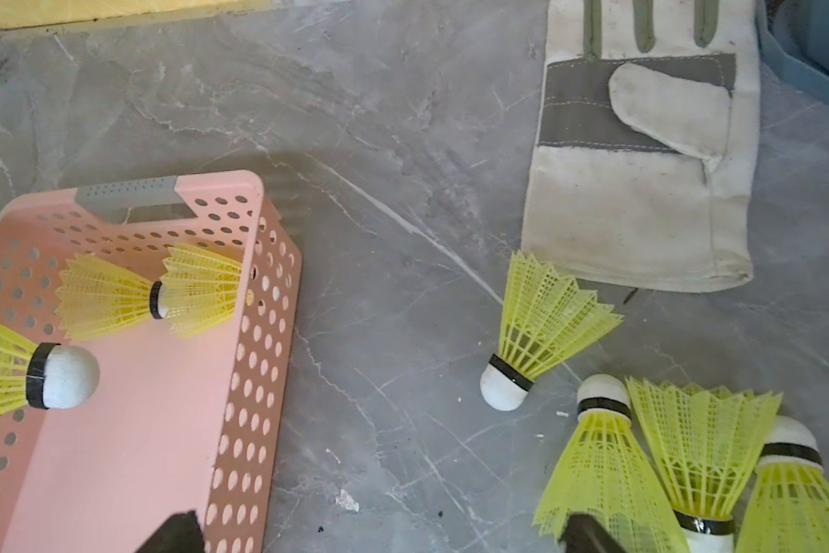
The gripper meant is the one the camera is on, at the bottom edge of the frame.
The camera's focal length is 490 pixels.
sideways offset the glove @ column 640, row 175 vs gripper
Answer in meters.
0.174 meters to the right
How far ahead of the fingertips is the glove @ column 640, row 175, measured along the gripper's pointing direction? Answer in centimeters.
25.1 centimeters
